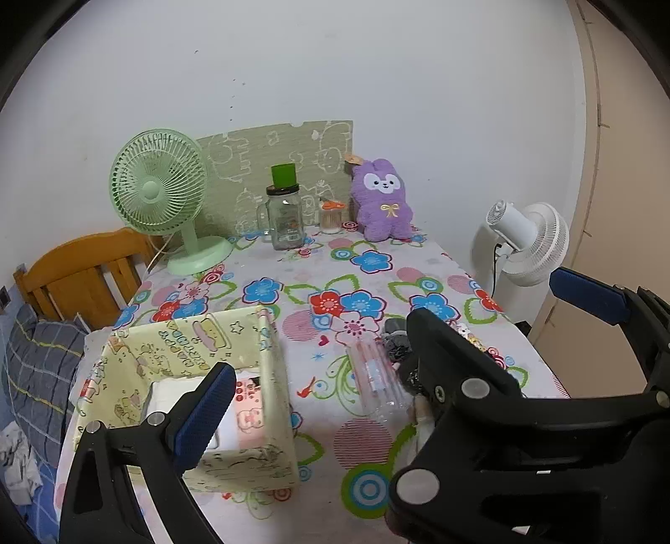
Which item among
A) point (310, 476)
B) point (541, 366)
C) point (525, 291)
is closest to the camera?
point (310, 476)

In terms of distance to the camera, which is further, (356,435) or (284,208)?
(284,208)

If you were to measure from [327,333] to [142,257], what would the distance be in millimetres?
617

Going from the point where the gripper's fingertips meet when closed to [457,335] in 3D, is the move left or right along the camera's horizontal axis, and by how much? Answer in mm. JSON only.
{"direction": "right", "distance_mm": 38}

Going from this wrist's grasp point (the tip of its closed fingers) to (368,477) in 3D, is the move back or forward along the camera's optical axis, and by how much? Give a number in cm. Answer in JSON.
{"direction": "forward", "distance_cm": 6.0}

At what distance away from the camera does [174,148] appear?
32.8 centimetres

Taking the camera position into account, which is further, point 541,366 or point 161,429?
point 541,366

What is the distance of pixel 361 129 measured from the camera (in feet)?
1.842

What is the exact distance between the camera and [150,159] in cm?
31.5

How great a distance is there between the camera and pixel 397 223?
56.7 centimetres

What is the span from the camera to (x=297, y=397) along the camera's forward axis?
0.268 meters

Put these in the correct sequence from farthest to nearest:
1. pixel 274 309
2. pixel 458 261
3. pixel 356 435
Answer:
pixel 458 261 > pixel 274 309 > pixel 356 435

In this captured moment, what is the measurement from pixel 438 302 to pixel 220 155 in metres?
0.597

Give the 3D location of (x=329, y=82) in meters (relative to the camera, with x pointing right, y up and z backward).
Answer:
(-0.019, 0.512, -0.474)

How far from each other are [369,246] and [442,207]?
1.123 feet

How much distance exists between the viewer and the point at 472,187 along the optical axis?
697 millimetres

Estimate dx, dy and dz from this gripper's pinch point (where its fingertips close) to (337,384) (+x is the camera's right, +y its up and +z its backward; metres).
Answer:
(0.000, -0.070, -0.151)

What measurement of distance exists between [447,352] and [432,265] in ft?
1.492

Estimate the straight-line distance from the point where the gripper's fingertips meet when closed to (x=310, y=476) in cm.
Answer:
15.1

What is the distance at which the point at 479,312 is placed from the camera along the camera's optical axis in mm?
368

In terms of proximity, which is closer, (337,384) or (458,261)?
(337,384)

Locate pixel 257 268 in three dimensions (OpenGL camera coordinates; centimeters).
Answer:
(-16.2, 4.8, -50.4)

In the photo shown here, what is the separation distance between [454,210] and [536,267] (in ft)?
1.040

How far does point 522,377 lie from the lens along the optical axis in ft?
0.848

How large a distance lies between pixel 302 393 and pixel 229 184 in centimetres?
55.1

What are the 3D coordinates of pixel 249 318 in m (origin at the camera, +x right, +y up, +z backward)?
(-0.087, -0.026, -0.244)

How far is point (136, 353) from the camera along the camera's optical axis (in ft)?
0.748
